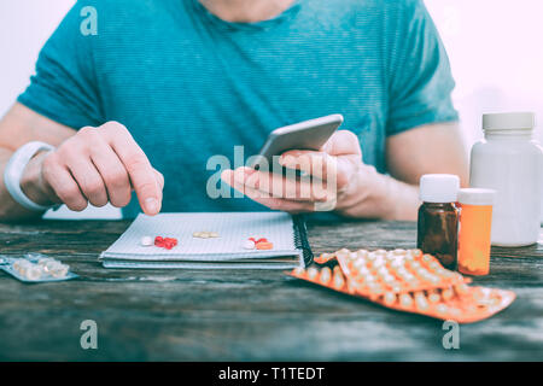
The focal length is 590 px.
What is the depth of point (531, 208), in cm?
57.6
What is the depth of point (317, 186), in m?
0.638
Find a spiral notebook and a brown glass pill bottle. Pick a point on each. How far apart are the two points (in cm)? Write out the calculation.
Spiral notebook: pixel (211, 246), depth ≈ 54.6 cm
Brown glass pill bottle: pixel (438, 217), depth ≈ 51.5 cm
Offset in the image plane ≈ 20.4 cm
Depth offset = 54.6 - 51.5 = 3.1 cm
Total distance = sqrt(offset in the image plane^2 + depth offset^2) = sqrt(20.4^2 + 3.1^2) = 20.6 cm
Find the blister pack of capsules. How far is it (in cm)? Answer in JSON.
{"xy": [407, 282], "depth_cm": 44.6}
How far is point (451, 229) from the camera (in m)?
0.515
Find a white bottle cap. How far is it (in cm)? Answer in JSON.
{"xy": [509, 121], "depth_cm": 55.0}
